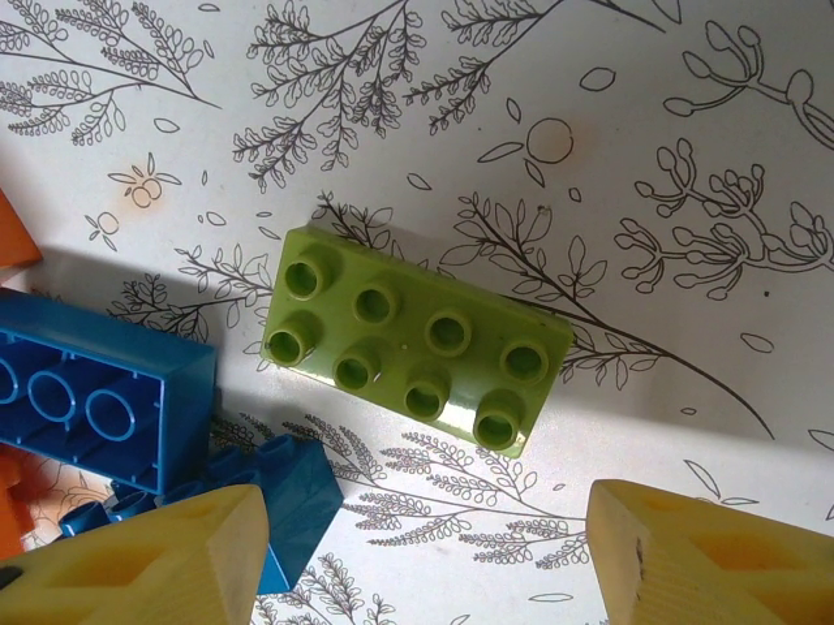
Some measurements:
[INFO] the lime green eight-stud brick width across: 32 mm
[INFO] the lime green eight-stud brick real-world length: 63 mm
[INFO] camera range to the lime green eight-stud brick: 107 mm
